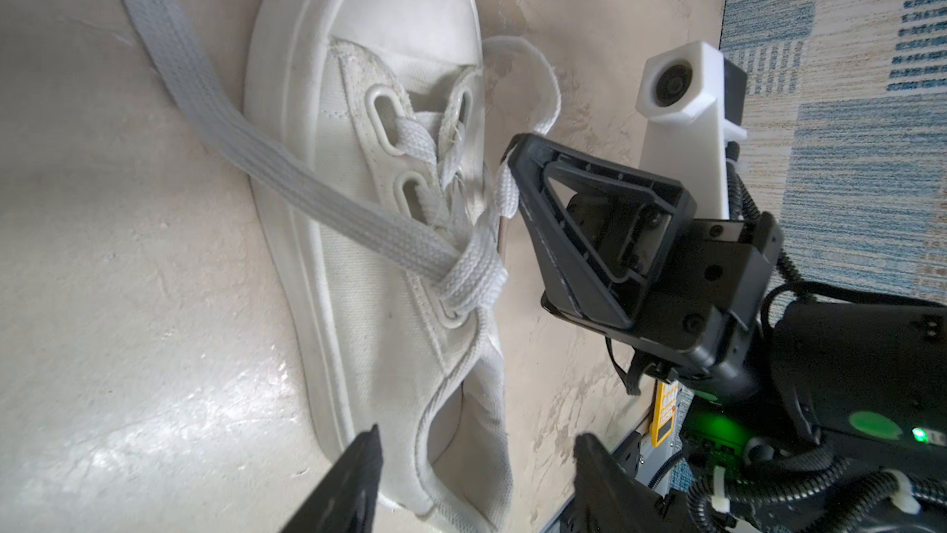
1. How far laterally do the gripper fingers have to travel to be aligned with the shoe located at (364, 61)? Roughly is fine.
left by 37mm
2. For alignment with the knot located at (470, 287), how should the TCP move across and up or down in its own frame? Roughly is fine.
left by 1mm and up by 23mm
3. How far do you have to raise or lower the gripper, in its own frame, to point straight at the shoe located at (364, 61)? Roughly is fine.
up by 84mm
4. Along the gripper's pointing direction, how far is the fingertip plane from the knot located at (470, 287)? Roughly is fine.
39mm
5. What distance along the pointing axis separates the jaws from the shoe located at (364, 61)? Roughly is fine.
81mm
